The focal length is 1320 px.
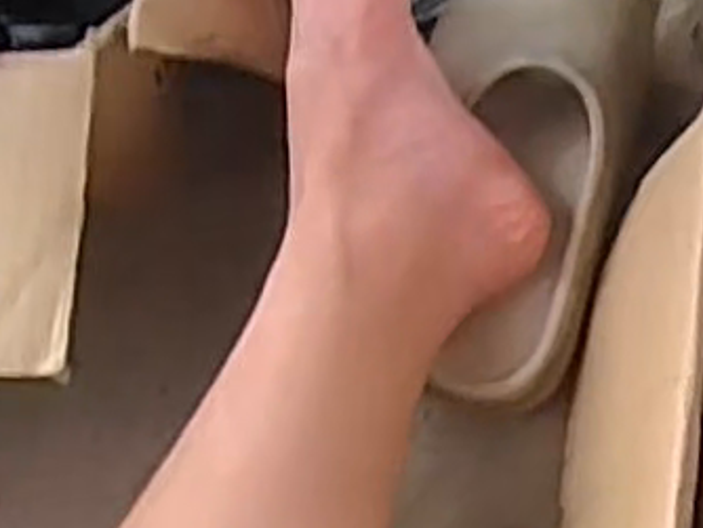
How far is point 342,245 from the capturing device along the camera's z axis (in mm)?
540

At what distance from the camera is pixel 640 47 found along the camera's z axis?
635 mm

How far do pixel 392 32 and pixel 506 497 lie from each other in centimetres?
21.3

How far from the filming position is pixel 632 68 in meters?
0.634

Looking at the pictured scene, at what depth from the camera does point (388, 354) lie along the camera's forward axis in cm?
53.1

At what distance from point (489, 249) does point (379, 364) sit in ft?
0.258

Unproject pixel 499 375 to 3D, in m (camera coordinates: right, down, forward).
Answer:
(0.066, 0.050, 0.593)

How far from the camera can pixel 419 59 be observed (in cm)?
57.4

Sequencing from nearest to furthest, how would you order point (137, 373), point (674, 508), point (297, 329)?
point (674, 508), point (297, 329), point (137, 373)

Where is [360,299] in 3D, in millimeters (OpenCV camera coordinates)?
(4, 14, 534)

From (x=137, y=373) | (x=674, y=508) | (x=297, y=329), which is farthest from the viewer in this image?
(x=137, y=373)

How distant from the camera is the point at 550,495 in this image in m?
0.595

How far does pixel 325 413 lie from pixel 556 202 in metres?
0.165

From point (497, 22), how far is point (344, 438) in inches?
9.17

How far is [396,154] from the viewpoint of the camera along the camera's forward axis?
55.1 cm

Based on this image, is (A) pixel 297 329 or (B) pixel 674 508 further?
(A) pixel 297 329

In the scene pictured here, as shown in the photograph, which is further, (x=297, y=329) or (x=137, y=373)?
(x=137, y=373)

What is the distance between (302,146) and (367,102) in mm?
36

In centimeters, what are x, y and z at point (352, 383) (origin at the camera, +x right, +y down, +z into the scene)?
(0.1, 4.6, 51.7)

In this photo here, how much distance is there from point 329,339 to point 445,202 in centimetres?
8.1

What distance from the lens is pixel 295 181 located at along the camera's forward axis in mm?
566

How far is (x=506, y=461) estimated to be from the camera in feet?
1.985
